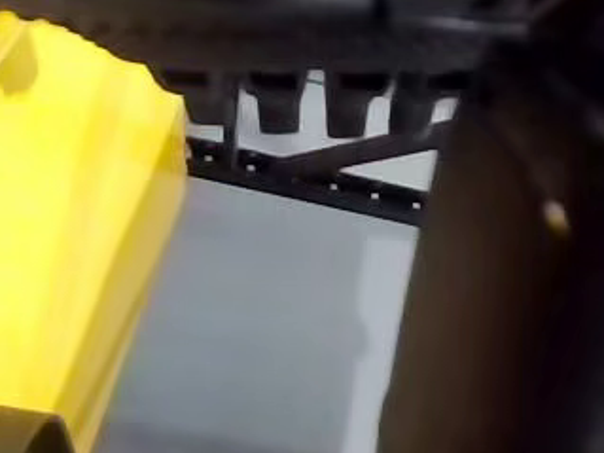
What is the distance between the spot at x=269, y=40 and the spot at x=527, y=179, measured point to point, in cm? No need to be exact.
3 centimeters.
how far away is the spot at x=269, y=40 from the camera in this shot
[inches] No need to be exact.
2 inches.
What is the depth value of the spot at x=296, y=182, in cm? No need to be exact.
75 centimeters.
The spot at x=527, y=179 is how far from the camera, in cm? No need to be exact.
5 centimeters.
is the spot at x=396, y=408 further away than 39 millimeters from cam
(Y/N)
Y.
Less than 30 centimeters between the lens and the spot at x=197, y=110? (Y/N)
Y.
